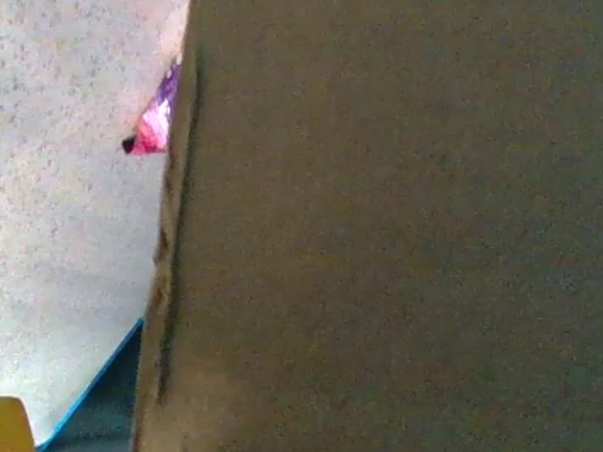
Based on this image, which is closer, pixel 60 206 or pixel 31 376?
pixel 60 206

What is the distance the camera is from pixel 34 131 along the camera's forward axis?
0.344 metres

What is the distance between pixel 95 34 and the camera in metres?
0.336

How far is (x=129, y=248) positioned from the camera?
61.0 centimetres

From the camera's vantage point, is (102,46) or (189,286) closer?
(189,286)

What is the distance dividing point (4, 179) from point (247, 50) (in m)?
0.325

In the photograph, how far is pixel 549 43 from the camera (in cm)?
6.5

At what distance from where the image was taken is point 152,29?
0.383m

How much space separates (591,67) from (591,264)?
0.064 ft

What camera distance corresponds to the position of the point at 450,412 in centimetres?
6.1

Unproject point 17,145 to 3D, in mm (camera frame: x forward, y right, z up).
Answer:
(340, -147, 42)

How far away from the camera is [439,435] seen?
0.061 meters

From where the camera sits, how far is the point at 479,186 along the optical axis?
63mm

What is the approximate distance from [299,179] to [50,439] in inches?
34.56

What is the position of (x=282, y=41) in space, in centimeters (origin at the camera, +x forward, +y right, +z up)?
(6.4, -0.2, 1.8)

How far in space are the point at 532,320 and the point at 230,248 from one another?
29 mm

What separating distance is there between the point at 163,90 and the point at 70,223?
11.4 centimetres

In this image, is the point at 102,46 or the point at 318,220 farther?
the point at 102,46

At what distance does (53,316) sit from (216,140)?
532 millimetres

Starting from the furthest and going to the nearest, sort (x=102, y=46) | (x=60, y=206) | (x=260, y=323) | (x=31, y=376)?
1. (x=31, y=376)
2. (x=60, y=206)
3. (x=102, y=46)
4. (x=260, y=323)

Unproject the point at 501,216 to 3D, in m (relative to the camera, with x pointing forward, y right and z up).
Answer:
(0.063, 0.019, 0.001)

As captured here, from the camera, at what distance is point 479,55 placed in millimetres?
64

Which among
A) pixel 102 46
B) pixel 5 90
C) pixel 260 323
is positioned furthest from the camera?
pixel 102 46
